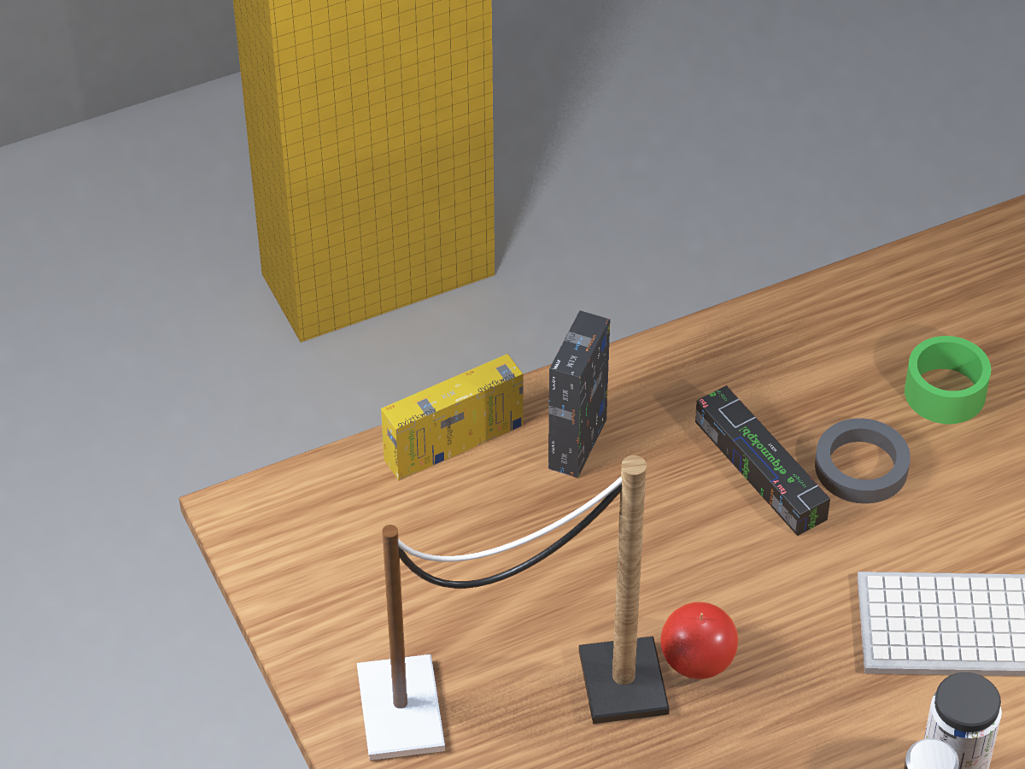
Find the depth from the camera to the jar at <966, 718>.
about 2.77 m
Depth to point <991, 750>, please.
about 2.82 m
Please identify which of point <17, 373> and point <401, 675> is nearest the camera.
point <401, 675>
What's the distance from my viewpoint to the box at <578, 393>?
about 3.03 m
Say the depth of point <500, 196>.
about 4.77 m
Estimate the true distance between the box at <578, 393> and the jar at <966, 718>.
about 0.57 m
